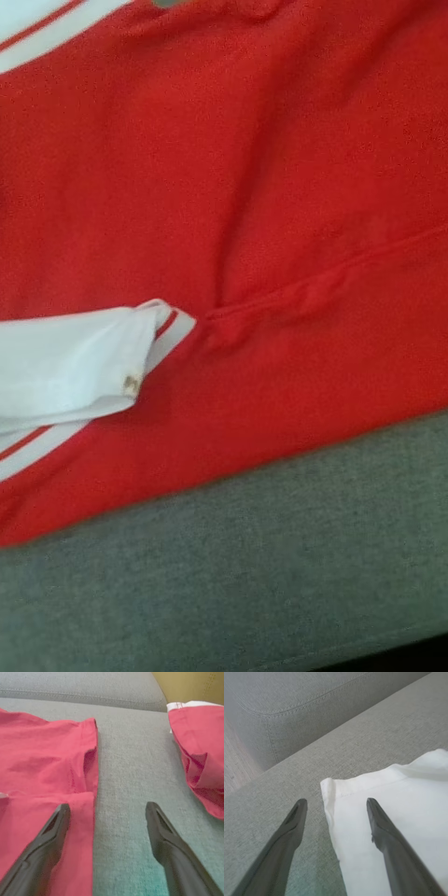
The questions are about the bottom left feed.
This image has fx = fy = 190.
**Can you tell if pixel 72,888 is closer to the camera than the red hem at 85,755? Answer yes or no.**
Yes

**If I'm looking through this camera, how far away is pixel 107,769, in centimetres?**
16.9 cm

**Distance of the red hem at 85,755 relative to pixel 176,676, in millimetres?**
481 mm

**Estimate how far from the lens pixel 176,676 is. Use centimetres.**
51.6 cm

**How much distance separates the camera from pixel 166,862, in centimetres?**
7.7 cm

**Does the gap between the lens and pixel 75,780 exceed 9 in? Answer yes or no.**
No

